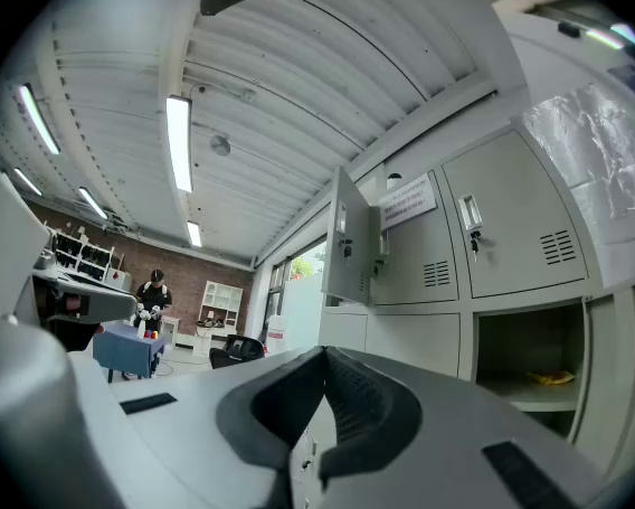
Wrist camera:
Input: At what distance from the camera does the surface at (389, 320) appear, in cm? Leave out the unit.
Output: 45
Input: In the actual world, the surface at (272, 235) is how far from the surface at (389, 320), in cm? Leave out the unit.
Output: 333
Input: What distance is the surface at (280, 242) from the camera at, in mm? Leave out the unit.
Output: 3325
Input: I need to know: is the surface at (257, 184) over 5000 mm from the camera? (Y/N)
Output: N
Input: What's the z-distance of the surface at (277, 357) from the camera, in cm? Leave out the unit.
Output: 9
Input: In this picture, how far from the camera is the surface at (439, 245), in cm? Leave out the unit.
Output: 38
